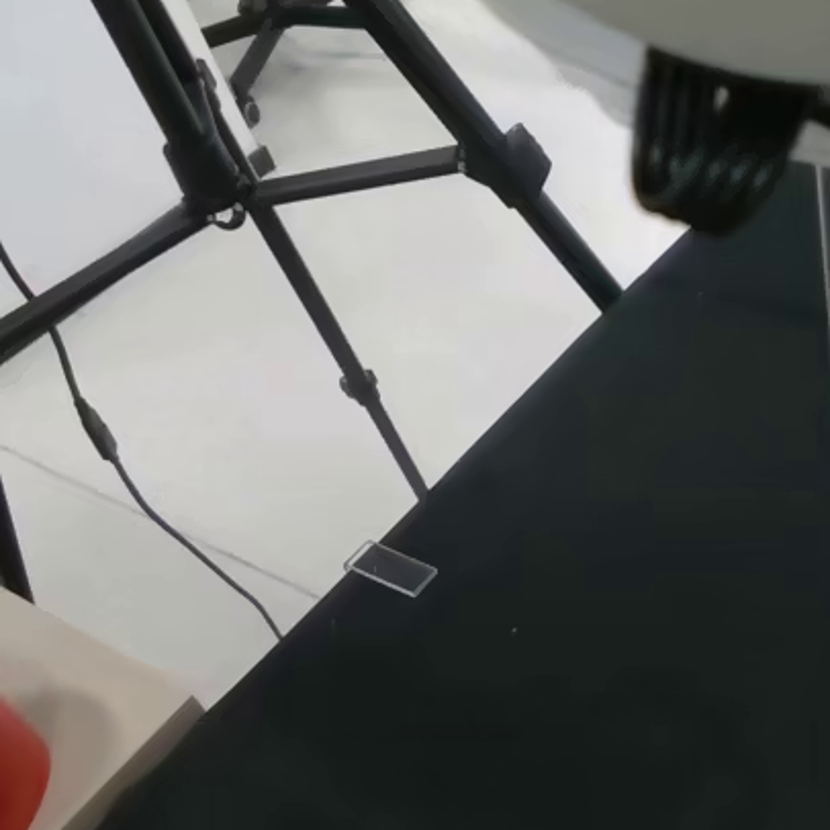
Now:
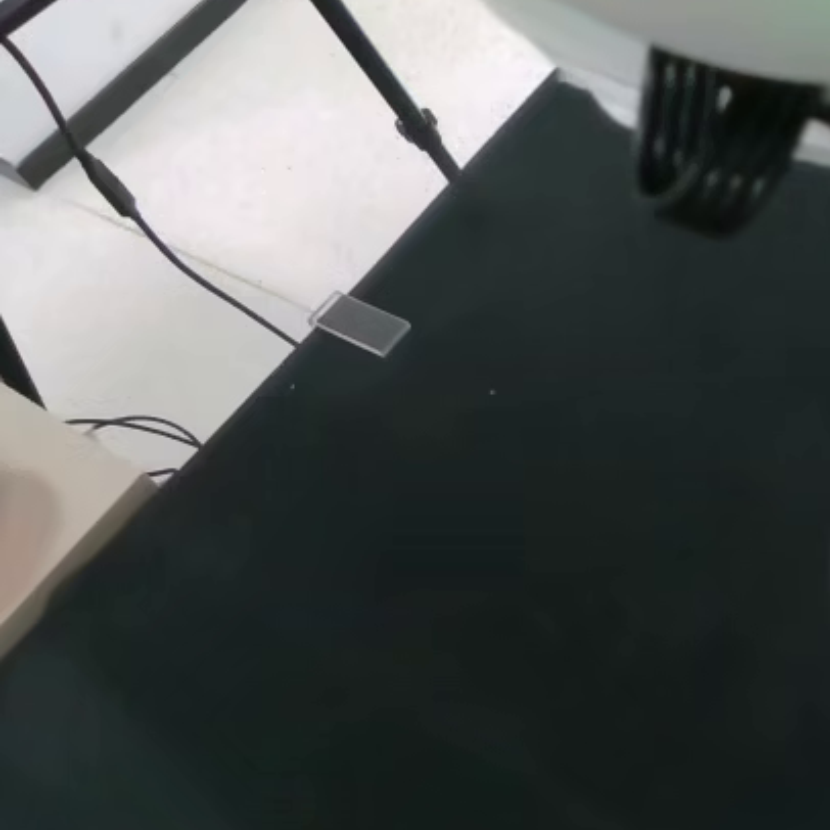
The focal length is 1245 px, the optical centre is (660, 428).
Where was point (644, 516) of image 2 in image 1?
[655, 737]
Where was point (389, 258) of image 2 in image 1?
[415, 513]
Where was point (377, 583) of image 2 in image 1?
[422, 793]
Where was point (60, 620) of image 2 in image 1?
[122, 825]
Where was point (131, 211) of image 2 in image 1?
[111, 453]
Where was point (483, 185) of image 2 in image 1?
[496, 454]
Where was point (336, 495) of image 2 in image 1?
[379, 716]
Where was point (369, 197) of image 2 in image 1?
[273, 433]
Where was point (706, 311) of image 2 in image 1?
[694, 569]
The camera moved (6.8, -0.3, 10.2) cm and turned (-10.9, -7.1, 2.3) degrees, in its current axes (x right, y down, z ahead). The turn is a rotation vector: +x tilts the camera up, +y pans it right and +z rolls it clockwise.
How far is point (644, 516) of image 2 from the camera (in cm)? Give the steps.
Match in image 1: (655, 737)
Lens distortion: small
With the camera's turn undone = (655, 737) rotated by (10.9, 7.1, -2.3) degrees = (816, 492)
Parallax in x = 816 - 644 = 172 px
Pixels from centre = 816 - 660 = 156 px
Depth = (focal length × move right - pixels from centre × move ahead) / parallax = (1245 × 6.8 - 156 × 10.2) / 172 = (8466 - 1591.2) / 172 = 6874.8 / 172 = 40.0 cm
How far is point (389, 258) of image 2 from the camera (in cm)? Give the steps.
Match in image 1: (415, 513)
Lens distortion: small
With the camera's turn undone = (415, 513) rotated by (10.9, 7.1, -2.3) degrees = (571, 282)
Parallax in x = 571 - 389 = 182 px
Pixels from centre = 571 - 660 = -89 px
Depth = (focal length × move right - pixels from centre × move ahead) / parallax = (1245 × 6.8 - (-89) × 10.2) / 182 = (8466 - (-907.8)) / 182 = 9373.8 / 182 = 51.5 cm
